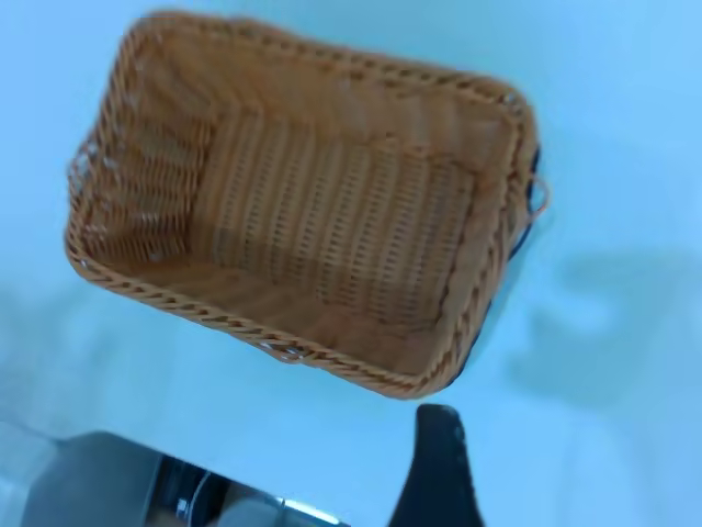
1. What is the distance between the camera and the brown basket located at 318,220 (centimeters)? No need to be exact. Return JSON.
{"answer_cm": 57}
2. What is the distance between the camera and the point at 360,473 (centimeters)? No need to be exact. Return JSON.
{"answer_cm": 57}
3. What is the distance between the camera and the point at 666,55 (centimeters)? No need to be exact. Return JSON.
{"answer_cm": 51}
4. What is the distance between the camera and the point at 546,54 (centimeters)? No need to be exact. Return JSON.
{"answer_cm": 53}
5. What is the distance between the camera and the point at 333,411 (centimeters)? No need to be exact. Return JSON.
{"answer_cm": 58}
